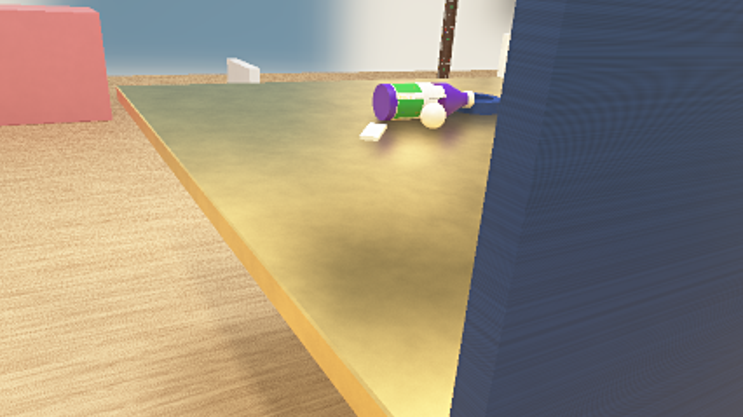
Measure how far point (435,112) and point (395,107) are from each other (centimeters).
7.4 centimeters.
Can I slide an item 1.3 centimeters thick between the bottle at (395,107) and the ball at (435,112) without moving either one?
Yes.
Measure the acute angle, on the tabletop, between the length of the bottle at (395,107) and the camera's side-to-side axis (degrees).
28°.
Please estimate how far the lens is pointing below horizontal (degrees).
21°.
